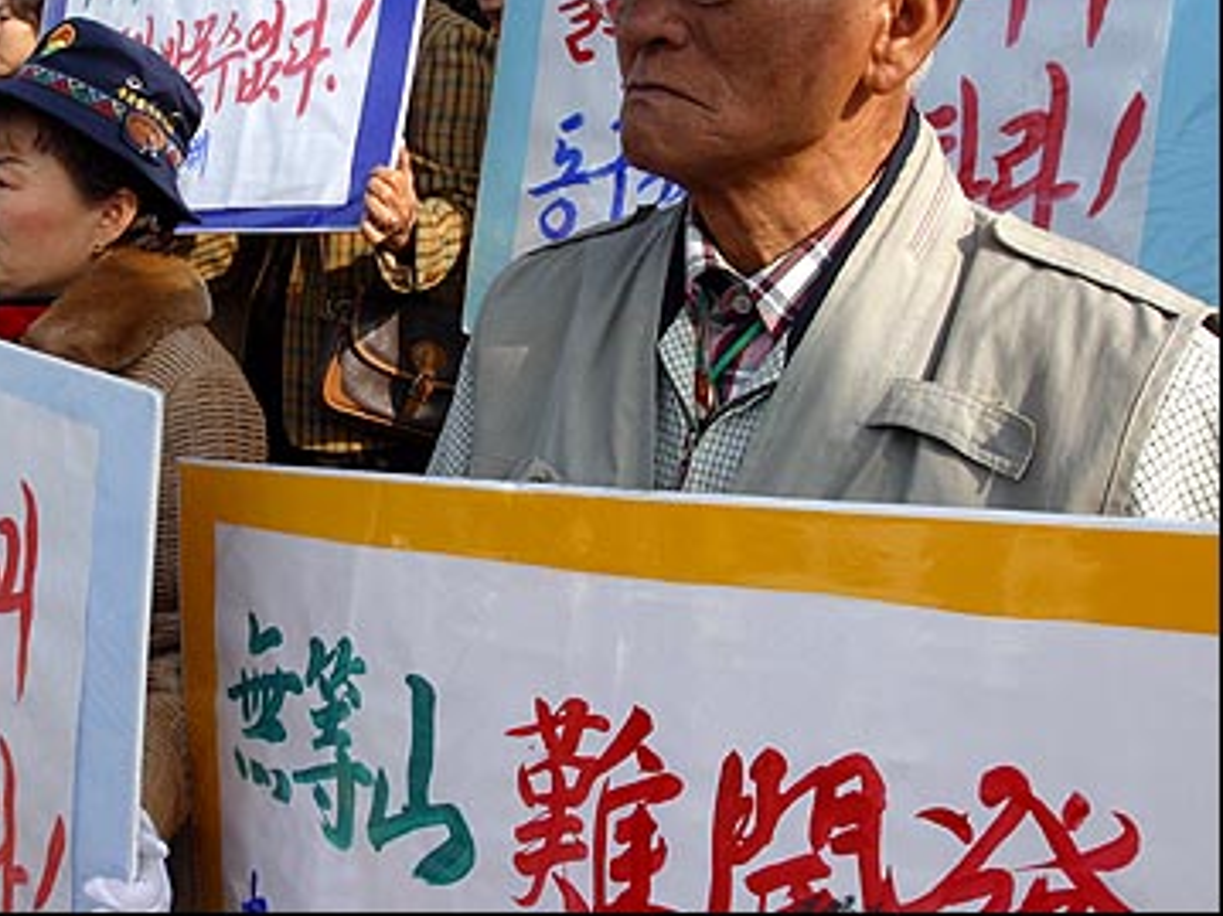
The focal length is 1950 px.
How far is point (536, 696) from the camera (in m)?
1.09
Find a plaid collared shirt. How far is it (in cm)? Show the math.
Location: (744, 301)
Endpoints: (693, 420), (863, 192)
Size in the image = √((863 - 693)² + (420 - 192)²) = 284 px
True size ≈ 18.9 cm
Distance from the camera = focal length × true size / size in the image = 1950 × 18.9 / 284 = 129.8 cm
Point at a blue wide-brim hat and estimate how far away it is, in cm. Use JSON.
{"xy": [107, 100], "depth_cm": 164.6}
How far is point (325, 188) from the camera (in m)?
1.95
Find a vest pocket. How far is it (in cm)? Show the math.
Location: (958, 423)
Endpoints: (887, 396), (1030, 451)
Size in the image = √((1030 - 887)² + (451 - 396)²) = 153 px
True size ≈ 9.2 cm
Distance from the camera = focal length × true size / size in the image = 1950 × 9.2 / 153 = 117.3 cm
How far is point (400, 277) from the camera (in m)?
2.04
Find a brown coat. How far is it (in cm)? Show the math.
Location: (199, 420)
Endpoints: (137, 250), (172, 842)
Size in the image = √((172 - 137)² + (842 - 250)²) = 593 px
True size ≈ 46.7 cm
Distance from the camera = focal length × true size / size in the image = 1950 × 46.7 / 593 = 153.6 cm
